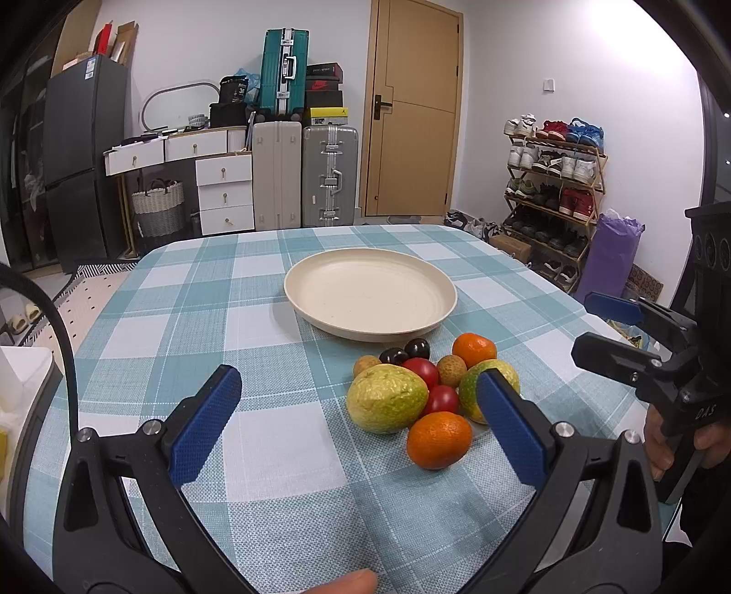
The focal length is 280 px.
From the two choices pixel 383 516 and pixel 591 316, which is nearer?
pixel 383 516

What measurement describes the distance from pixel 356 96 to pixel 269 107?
2.563 ft

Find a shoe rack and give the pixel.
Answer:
(553, 183)

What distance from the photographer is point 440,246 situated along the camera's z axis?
550 millimetres

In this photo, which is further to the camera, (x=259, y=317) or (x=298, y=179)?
(x=298, y=179)

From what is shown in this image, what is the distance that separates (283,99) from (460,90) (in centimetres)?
168.2

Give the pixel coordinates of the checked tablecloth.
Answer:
(283, 457)

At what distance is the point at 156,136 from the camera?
1.268m

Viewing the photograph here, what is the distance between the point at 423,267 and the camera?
37.8 cm

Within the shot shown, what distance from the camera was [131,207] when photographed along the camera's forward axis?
139.6cm

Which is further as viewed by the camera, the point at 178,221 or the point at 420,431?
the point at 178,221

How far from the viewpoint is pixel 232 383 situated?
93 mm

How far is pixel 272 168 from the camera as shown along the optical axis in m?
1.545

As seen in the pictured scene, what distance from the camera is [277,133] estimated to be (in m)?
1.446

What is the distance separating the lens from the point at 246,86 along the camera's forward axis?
1402 mm

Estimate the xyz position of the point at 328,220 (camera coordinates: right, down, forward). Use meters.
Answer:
(-0.195, -0.432, 1.789)

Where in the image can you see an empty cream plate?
(370,293)

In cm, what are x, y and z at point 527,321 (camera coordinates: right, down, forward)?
(22.2, 4.6, 31.8)

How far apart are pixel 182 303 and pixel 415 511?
33.5 cm

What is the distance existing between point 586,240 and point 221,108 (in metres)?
2.428
